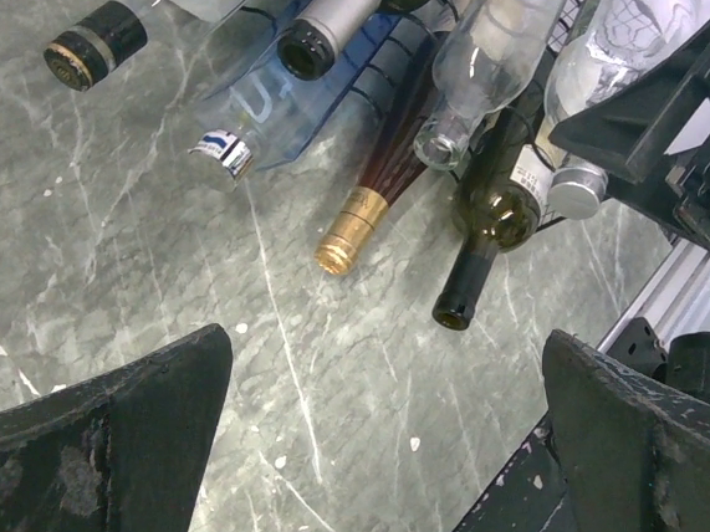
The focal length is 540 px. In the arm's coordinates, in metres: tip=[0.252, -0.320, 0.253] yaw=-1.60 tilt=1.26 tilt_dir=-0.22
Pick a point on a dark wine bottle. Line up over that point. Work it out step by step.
Dark wine bottle: pixel (501, 194)
Where the gripper would land: (207, 398)
Offset right in the picture ≈ 0.189 m
Offset up in the picture ≈ 0.162 m
Picture right, in the arm's axes = (cos(yaw), sin(yaw)) = (cos(-1.60), sin(-1.60)) = (-0.029, -1.000)
Picture up, in the arm's axes = (-sin(yaw), cos(yaw)) = (1.000, -0.029)
Move = offset right * picture right + offset up * picture up = 0.189 * (-0.029, -1.000) + 0.162 * (1.000, -0.029) = (0.157, -0.194) m
New position = tip + move = (0.252, -0.320) + (0.157, -0.194) = (0.409, -0.514) m
Length of the move = sqrt(0.157^2 + (-0.194)^2) = 0.250 m
Lined up to begin with (within 0.02 m)? 0.250 >= 0.02, so no
